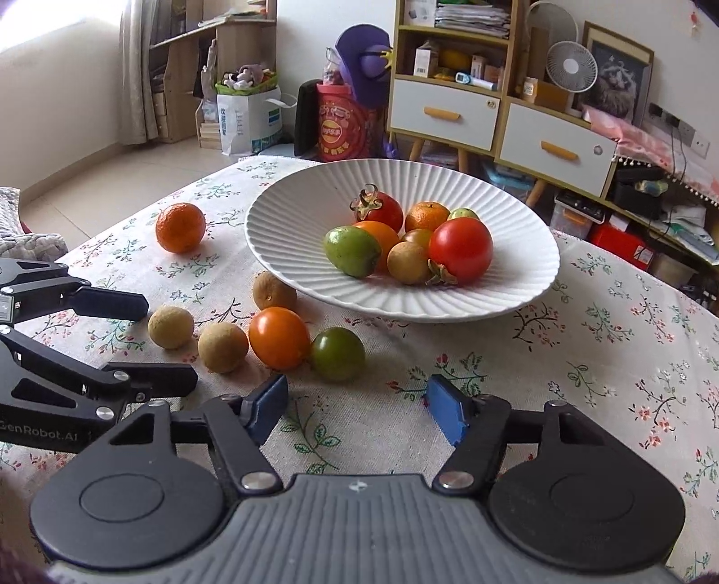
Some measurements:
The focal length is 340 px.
Reading the image line by line, starting at the top like a page of text, which of the light green fruit at (353, 250) or the orange tomato at (281, 343) comes later?
The orange tomato.

If you scatter-plot the objects' pixel coordinates on matplotlib's default y-up axes without inverting them, which of the orange tomato at (281, 343) or the light green fruit at (353, 250) is plotted lower?
The light green fruit.

If the camera image were flipped horizontally, on which side of the orange tomato at (281, 343) would the red tomato at (460, 250) appear, right or left?
Left.

